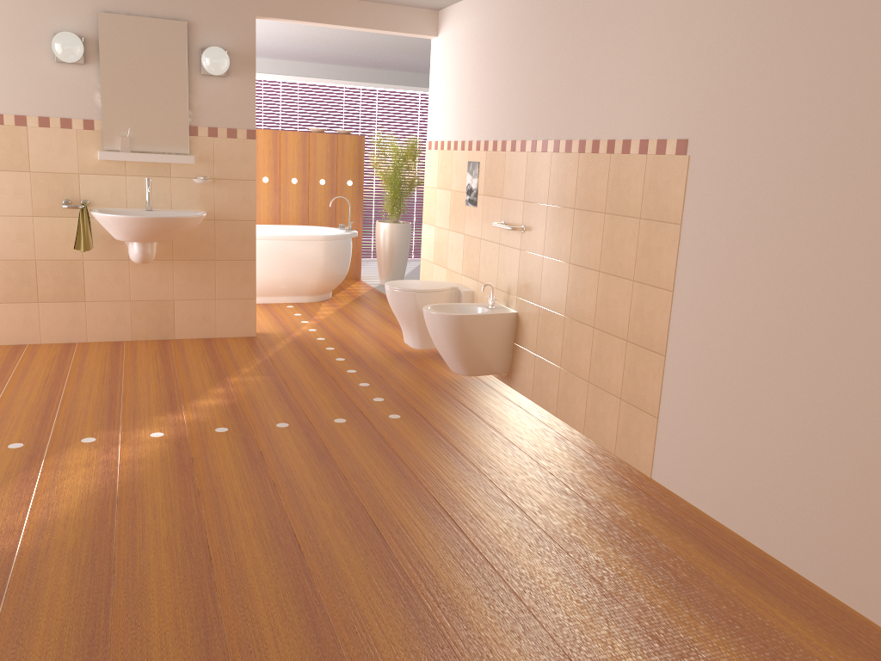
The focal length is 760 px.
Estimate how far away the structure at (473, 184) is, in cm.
483.0
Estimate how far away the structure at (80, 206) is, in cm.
457.4
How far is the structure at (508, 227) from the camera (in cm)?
431.6
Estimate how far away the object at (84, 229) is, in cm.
461.8
